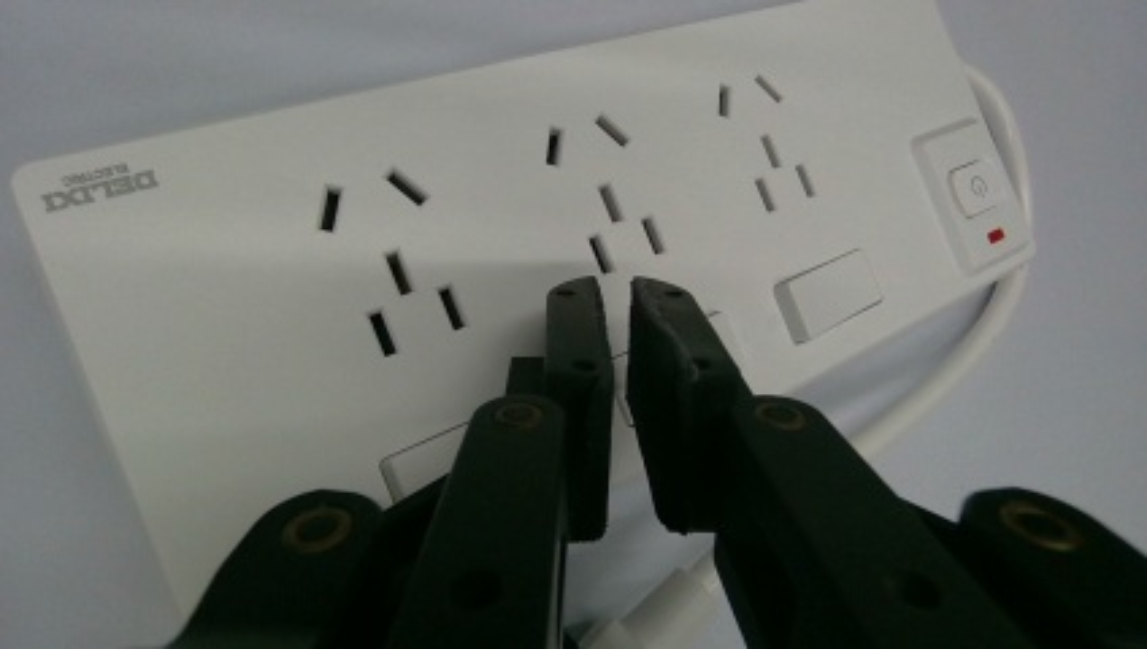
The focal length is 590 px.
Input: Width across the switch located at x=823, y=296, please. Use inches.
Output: 0.5
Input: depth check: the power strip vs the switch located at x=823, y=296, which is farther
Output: switch
